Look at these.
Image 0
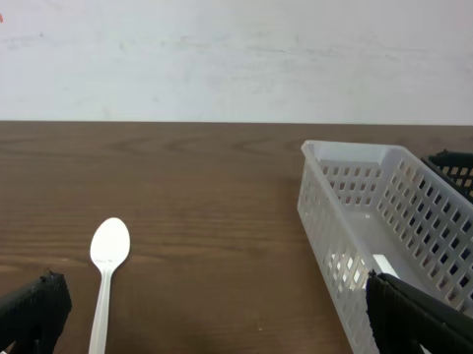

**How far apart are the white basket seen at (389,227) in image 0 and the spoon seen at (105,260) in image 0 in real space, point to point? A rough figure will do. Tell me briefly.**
I get 32 centimeters.

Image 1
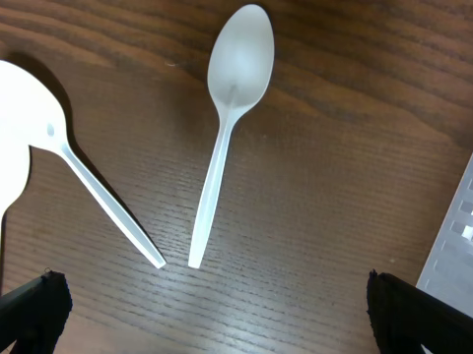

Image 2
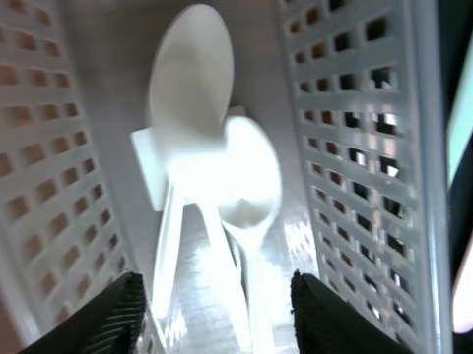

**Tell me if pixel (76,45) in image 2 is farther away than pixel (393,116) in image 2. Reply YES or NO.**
YES

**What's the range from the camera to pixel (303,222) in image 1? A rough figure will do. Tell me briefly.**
Estimated at 22 centimeters.

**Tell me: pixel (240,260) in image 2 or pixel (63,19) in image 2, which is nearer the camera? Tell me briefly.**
That's pixel (63,19) in image 2.

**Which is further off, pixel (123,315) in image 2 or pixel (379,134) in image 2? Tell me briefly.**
Farther: pixel (379,134) in image 2

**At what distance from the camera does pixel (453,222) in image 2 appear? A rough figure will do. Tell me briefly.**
Depth: 20 centimeters.

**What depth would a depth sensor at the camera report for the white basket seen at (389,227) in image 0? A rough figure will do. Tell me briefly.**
40 centimeters, roughly.

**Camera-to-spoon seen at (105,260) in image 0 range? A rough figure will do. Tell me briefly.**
About 30 centimeters.

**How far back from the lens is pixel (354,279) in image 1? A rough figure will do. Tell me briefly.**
Maybe 22 centimeters.

